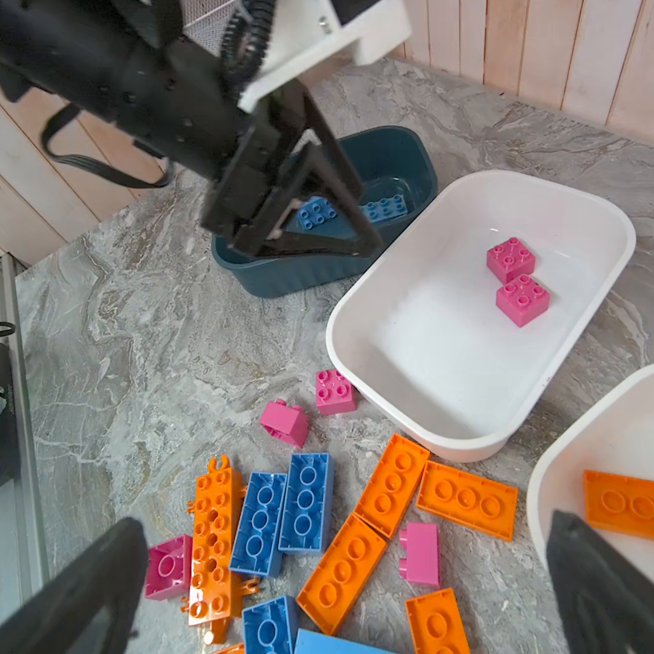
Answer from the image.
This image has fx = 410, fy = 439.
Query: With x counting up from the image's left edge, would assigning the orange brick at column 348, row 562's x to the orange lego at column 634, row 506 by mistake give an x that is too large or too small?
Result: too small
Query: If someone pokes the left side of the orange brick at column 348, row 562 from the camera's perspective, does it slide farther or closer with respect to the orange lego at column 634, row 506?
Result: closer
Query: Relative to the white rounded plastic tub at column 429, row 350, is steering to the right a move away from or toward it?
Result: toward
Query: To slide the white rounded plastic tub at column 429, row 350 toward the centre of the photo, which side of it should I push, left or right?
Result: right
